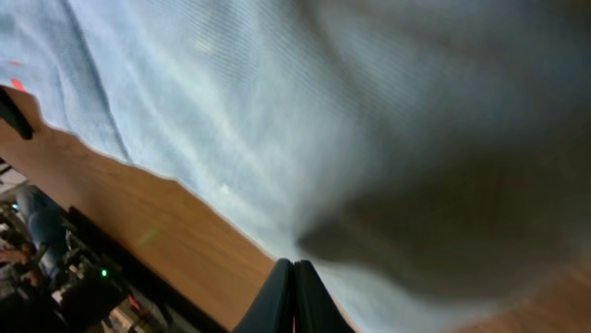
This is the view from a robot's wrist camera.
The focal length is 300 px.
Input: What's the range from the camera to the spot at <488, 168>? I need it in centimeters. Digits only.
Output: 8.2
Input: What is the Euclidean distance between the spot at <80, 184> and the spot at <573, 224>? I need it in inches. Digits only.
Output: 17.4
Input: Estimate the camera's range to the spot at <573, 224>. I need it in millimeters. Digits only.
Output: 77
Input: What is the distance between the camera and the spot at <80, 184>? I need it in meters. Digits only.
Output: 0.365
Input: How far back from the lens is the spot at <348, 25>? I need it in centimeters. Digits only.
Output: 8.2
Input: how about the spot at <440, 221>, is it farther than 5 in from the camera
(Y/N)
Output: N.
